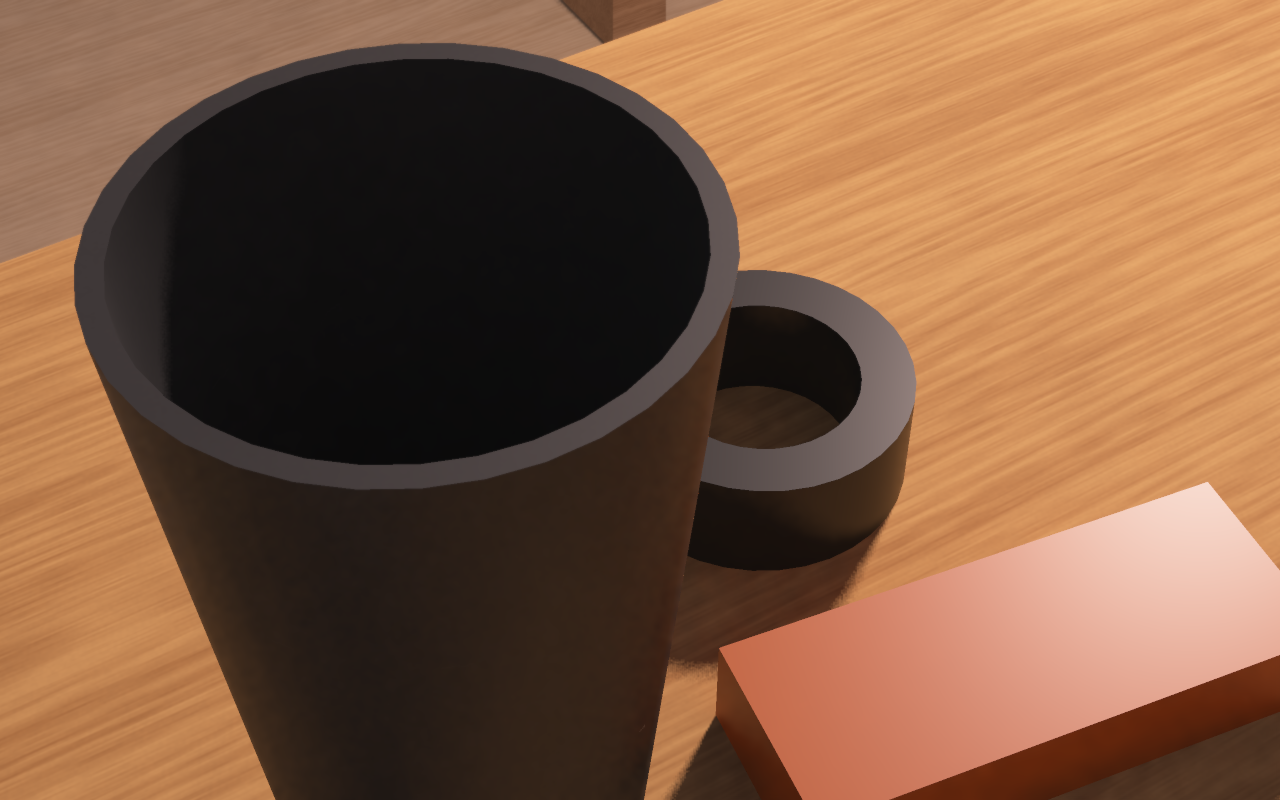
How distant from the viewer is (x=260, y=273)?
0.24 meters

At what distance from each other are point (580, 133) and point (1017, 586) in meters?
0.11

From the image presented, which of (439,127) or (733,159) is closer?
(439,127)

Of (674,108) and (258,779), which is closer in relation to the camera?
(258,779)

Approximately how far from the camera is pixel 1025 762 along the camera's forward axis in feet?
0.93

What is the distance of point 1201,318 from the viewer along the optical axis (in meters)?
0.36

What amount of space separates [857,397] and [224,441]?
158mm

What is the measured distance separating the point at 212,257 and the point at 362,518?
56 millimetres

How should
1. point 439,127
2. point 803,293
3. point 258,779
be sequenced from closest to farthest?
point 439,127, point 258,779, point 803,293

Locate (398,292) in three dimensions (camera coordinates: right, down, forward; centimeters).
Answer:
(-3.0, -1.3, 25.4)

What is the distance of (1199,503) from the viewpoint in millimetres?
311

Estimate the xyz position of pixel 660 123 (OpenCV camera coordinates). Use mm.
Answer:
(2, -30, 225)

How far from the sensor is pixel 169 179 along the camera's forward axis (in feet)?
0.73

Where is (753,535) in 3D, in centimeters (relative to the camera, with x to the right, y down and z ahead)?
(1.8, 2.1, 31.7)

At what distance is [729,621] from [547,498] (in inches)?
4.93

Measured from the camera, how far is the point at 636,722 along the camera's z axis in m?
0.25

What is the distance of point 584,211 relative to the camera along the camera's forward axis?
240 mm

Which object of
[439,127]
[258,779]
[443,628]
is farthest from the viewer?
[258,779]

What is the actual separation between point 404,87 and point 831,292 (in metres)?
0.12

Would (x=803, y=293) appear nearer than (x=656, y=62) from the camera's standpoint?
Yes

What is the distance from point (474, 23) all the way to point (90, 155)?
0.35 metres

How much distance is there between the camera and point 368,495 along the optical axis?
189mm

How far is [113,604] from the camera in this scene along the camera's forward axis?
0.32 metres
